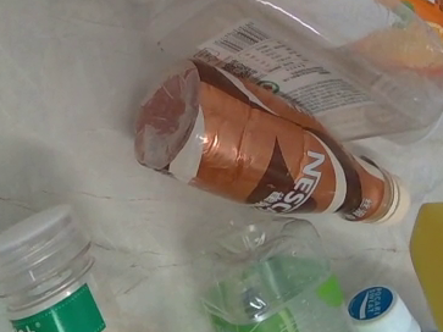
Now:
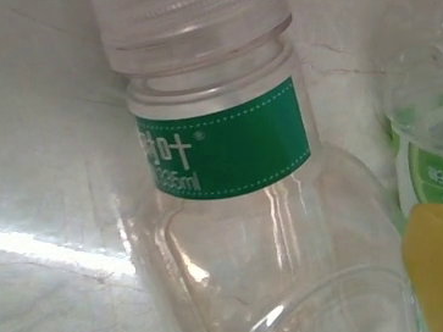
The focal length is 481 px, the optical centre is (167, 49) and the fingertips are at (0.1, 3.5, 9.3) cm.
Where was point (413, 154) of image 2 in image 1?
[210, 317]
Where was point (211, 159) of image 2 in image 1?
out of view
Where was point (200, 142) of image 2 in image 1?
[39, 328]
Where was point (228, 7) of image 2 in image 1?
[47, 252]
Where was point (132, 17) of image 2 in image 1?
[1, 264]
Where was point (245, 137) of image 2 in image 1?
[62, 322]
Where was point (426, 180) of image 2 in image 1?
out of view
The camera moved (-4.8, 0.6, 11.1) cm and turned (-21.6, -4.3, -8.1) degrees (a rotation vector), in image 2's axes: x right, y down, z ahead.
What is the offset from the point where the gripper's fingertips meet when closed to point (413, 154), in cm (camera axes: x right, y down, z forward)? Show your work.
Same point in image 1: (210, 317)
Lens distortion: small
Corrected for the turn = (210, 317) rotated by (21.6, 4.3, 8.1) degrees = (218, 119)
Disparity in x = 218 - 413 = -195 px
Pixels from centre = 218 - 167 = 51 px
Depth = (focal length · move right - pixels from centre · move ahead) / disparity = (481 · (-4.8) - 51 · 11.1) / (-195) = (-2308.8 - 566.1) / (-195) = -2874.9 / (-195) = 14.7 cm
Right of the camera = (x - centre x) · depth / focal length = (413 - 167) · 14.7 / 481 = 7.5 cm
Down from the camera = (y - centre y) · depth / focal length = (154 - 49) · 14.7 / 481 = 3.2 cm
From the fingertips = (right, down, depth) - fingertips = (7.5, 3.2, 14.7) - (0.1, 3.5, 9.3) = (7.4, -0.3, 5.4) cm
Between the fingers? no
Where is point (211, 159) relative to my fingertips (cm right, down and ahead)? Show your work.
Same point in image 1: out of view, so can't triangulate
Estimated depth ≈ 9.3 cm
Right of the camera = (x - centre x) · depth / focal length = (211 - 167) · 9.3 / 481 = 0.9 cm
Down from the camera = (y - centre y) · depth / focal length = (159 - 49) · 9.3 / 481 = 2.1 cm
From the fingertips = (right, down, depth) - fingertips = (0.9, 2.1, 9.3) - (0.1, 3.5, 9.3) = (0.8, -1.4, 0.0) cm
Between the fingers? maybe
